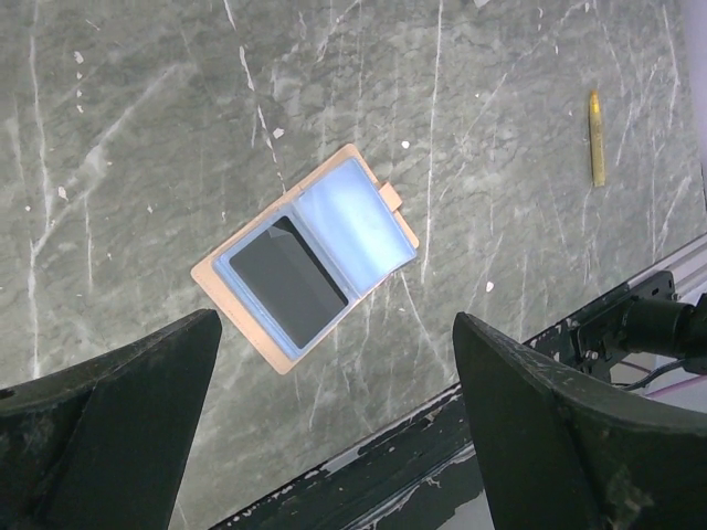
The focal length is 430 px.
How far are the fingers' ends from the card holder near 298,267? About 17.5 cm straight-line.
